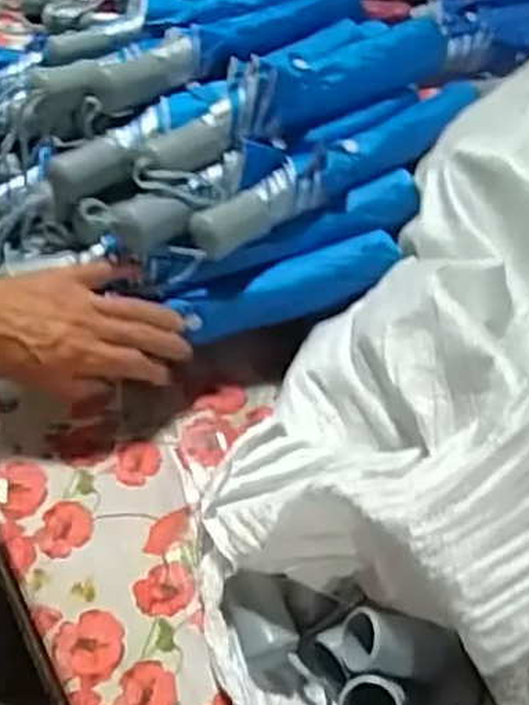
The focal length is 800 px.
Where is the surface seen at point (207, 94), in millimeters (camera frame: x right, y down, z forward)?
(-47, -216, 682)

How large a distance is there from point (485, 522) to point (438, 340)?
5.47 inches

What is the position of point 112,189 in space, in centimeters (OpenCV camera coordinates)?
(-11.9, -12.7, 63.8)

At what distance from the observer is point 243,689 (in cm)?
49.2

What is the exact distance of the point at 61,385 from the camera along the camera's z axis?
609 mm

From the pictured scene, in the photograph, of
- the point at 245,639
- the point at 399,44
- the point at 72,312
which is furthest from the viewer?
the point at 399,44

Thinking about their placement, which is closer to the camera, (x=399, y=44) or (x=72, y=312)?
(x=72, y=312)

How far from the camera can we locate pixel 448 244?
62.0cm

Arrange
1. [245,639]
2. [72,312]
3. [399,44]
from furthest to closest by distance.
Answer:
[399,44], [72,312], [245,639]

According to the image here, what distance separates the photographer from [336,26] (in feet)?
2.463

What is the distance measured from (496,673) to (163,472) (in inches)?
11.39

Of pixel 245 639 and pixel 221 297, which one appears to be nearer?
pixel 245 639

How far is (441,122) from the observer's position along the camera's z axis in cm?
72.0

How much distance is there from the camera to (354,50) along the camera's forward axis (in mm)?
724

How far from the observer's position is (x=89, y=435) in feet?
2.059

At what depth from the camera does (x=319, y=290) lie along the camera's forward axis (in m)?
0.646

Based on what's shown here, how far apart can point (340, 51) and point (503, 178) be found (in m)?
0.209

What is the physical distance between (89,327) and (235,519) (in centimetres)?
18.5

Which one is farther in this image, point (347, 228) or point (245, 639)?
point (347, 228)

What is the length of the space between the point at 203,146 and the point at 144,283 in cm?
11.7

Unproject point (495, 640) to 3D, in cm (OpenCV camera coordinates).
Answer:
(11.8, 14.8, 40.4)

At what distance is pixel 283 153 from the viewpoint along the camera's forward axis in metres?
0.659

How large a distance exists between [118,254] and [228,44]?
0.209m
